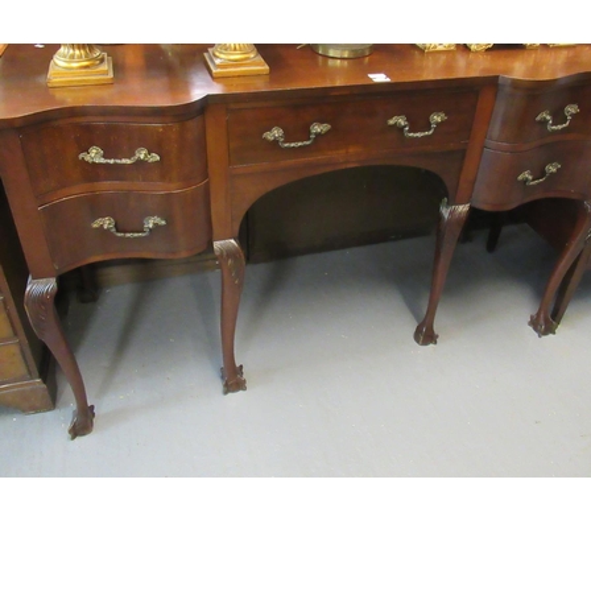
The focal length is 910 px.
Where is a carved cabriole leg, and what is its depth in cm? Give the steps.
Location: (58, 347)
Edge pixels: (31, 277), (87, 433)
Size in the image = √((87 - 31)² + (433 - 277)²) = 166 px
Actual size ≈ 34.7 cm
Depth = focal length · actual size / size in the image = 910 · 34.7 / 166 = 190.2 cm
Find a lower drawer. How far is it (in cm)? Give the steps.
Location: (127, 226)
Edge pixels: (46, 234), (210, 218)
Size in the image = √((210 - 46)² + (234 - 218)²) = 165 px
Actual size ≈ 33.4 cm
Depth = focal length · actual size / size in the image = 910 · 33.4 / 165 = 184.2 cm
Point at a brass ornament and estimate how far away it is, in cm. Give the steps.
Location: (102, 160)
Edge pixels: (78, 156), (160, 157)
Size in the image = √((160 - 78)² + (157 - 156)²) = 82 px
Actual size ≈ 15.6 cm
Depth = focal length · actual size / size in the image = 910 · 15.6 / 82 = 173.1 cm
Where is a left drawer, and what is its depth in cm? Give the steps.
Location: (114, 156)
Edge pixels: (25, 160), (205, 152)
Size in the image = √((205 - 25)² + (160 - 152)²) = 180 px
Actual size ≈ 34.5 cm
Depth = focal length · actual size / size in the image = 910 · 34.5 / 180 = 174.4 cm
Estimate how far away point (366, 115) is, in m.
1.895
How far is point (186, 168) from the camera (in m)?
1.792
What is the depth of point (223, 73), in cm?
178.8
